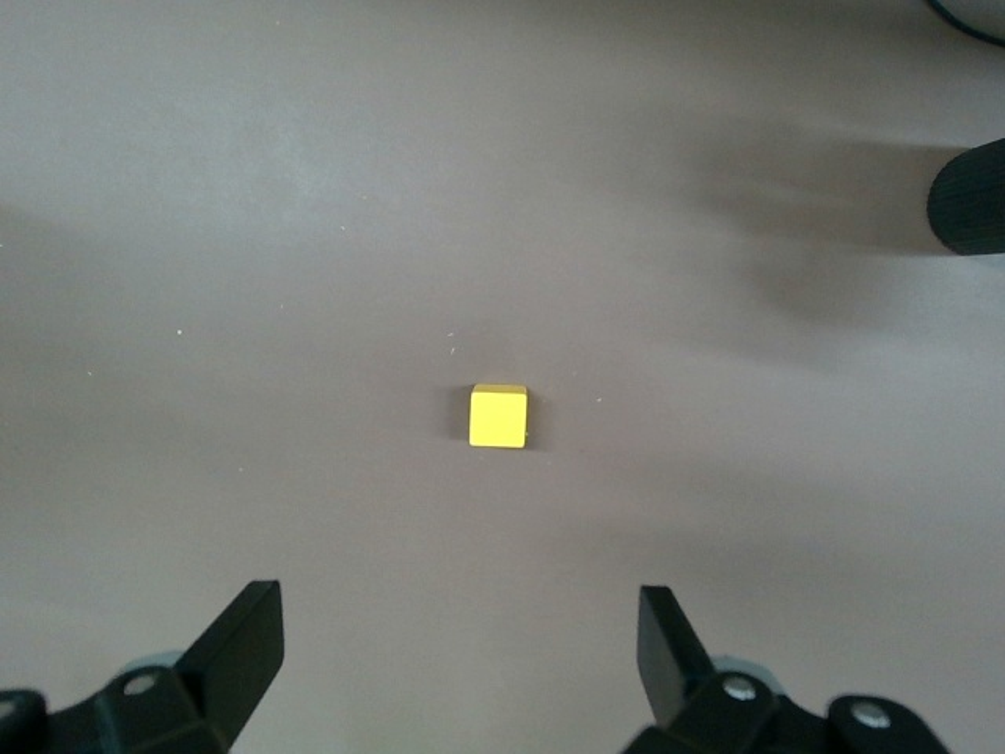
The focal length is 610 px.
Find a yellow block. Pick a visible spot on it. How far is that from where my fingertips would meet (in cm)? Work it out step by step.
Where the fingertips would meet: pixel (466, 600), depth ≈ 16.4 cm
Yellow block: pixel (497, 404), depth ≈ 53.7 cm
Ahead = object depth − fingertip depth = 53.7 − 16.4 = 37.3 cm
Right of the fingertips ≈ 0.2 cm
Down from the fingertips ≈ -3.8 cm
Distance = √(ahead² + right² + down²) = √(37.3² + 0.2² + (-3.8)²) = 37.5 cm
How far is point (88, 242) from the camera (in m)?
0.570
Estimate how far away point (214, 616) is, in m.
0.623
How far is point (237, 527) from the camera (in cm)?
60.8
